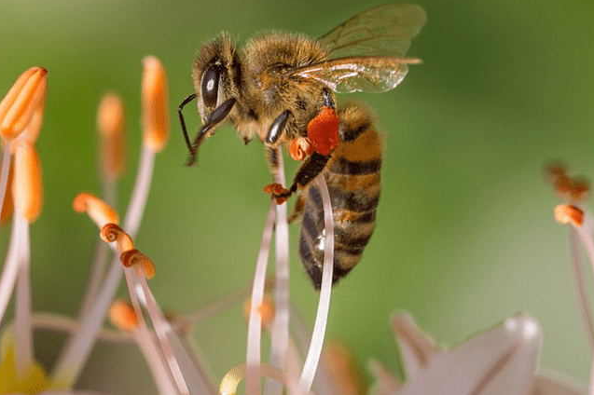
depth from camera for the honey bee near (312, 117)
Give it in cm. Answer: 6.8
